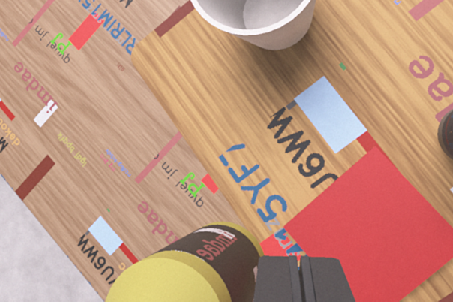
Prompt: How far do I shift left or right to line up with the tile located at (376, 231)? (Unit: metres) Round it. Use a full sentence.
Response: The off-center distance of the tile located at (376, 231) from the gripper centerline is 0.08 metres right.

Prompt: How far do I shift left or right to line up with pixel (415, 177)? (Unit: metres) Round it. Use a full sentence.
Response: The off-center distance of pixel (415, 177) from the gripper centerline is 0.11 metres right.

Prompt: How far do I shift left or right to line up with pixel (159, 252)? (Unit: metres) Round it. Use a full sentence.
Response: The off-center distance of pixel (159, 252) from the gripper centerline is 0.06 metres left.

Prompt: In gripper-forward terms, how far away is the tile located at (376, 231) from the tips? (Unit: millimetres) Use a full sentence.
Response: The tile located at (376, 231) lies ahead of the gripper tips, along the gripper axis, by 183 millimetres.

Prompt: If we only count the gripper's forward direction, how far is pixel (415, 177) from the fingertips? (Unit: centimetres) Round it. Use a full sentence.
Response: To be level with pixel (415, 177), the gripper must still advance 20 centimetres.

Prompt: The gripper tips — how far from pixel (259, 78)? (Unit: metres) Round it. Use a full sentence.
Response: Measured from the fingertips, pixel (259, 78) is 0.27 metres away.

